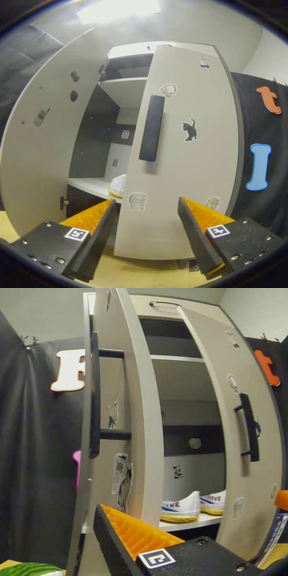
What distance is there between pixel (168, 340) and the cabinet shelf near (190, 524)?
Somewhere around 60.8 centimeters.
how about pixel (142, 545), is it farther than 20 centimeters from the camera
Return a boolean.
False
Which object has the greater depth, the cabinet shelf near (190, 524) or pixel (60, 396)?
Pixel (60, 396) sits farther back.
What distance separates pixel (24, 552) from the camera?
It's about 78.9 centimeters away.
What is the depth value of pixel (34, 553)?
Close to 80.2 centimeters.
Please report the distance between the lens and pixel (168, 340).
It's about 63.7 centimeters away.
